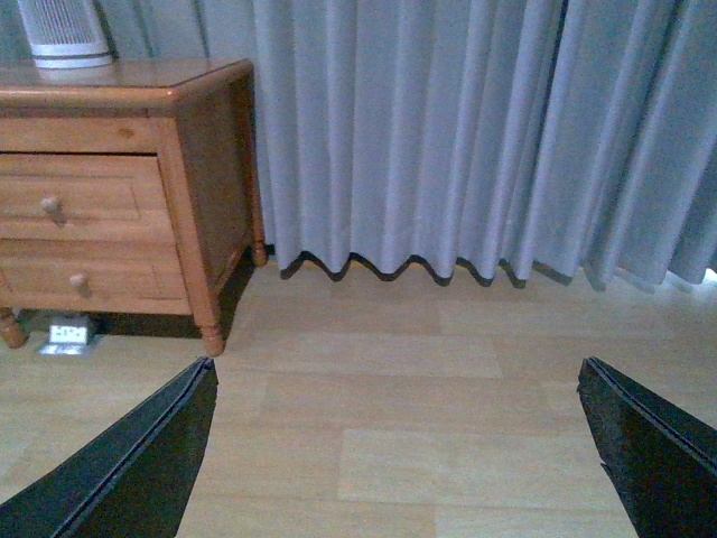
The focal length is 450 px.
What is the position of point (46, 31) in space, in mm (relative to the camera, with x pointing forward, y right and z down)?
(748, -528, -410)

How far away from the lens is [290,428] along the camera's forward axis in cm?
75.7

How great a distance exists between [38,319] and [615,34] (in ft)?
4.315

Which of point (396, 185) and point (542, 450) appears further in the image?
point (396, 185)

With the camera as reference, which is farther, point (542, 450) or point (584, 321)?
point (584, 321)

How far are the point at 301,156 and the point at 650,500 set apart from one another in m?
0.890

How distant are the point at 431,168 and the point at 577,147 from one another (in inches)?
10.82

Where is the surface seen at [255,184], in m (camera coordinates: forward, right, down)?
(1.001, -0.231, -0.202)

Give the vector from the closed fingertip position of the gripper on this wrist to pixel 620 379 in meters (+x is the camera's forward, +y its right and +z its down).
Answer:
(-0.011, 0.045, -0.001)

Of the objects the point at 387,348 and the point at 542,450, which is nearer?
the point at 542,450

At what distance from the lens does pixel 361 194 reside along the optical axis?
92.6 centimetres

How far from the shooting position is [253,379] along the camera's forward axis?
2.821 feet

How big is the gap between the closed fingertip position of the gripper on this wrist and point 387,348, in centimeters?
85.4

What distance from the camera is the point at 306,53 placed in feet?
2.668

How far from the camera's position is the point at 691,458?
7.1 centimetres

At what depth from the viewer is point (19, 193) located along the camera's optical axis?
2.239 ft

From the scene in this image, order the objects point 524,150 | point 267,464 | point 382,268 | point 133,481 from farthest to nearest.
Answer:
point 382,268
point 524,150
point 267,464
point 133,481

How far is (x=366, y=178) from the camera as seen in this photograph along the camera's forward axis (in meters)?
0.908

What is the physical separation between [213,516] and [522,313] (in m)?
0.764

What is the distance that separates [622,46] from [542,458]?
70.9 cm

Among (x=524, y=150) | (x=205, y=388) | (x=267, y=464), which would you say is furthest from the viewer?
(x=524, y=150)

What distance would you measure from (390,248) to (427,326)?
7.87 inches

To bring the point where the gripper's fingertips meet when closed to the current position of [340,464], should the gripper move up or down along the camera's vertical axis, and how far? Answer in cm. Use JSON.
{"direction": "down", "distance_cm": 27.5}

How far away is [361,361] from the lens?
0.905 meters

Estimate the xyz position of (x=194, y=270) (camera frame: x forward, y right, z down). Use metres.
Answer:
(0.743, -0.274, -0.006)

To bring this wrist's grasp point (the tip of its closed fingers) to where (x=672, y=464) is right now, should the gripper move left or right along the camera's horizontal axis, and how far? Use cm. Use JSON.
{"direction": "right", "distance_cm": 4.5}

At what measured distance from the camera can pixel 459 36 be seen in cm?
76.9
